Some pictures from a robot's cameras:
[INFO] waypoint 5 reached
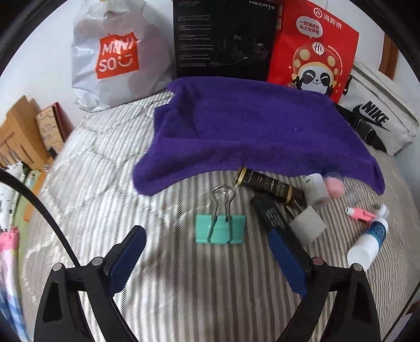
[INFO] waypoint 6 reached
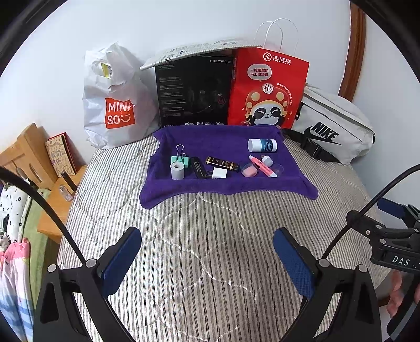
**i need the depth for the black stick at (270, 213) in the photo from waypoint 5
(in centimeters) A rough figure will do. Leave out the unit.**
14

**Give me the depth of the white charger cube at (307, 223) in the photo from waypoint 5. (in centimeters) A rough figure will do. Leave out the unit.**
12

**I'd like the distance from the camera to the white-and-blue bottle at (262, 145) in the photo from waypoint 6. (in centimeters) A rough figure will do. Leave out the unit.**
39

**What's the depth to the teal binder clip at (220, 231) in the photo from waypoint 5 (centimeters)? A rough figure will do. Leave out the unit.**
13

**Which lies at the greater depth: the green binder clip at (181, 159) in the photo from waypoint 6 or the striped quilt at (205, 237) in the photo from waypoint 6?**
green binder clip

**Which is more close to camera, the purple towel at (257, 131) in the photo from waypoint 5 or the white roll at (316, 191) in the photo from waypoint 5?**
white roll

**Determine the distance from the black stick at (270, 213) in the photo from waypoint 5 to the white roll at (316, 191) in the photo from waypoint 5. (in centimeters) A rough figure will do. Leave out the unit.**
6

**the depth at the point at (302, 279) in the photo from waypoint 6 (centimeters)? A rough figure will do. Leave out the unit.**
6

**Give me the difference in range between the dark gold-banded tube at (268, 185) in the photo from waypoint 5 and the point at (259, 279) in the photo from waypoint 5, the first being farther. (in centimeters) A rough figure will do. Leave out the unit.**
4

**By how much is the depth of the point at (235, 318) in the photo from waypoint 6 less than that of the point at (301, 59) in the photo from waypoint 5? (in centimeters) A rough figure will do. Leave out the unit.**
5

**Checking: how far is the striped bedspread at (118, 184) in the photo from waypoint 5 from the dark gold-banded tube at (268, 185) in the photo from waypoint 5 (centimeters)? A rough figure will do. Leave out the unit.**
17

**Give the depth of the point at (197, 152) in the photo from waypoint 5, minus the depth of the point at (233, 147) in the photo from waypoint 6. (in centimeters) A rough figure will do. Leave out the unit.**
-27

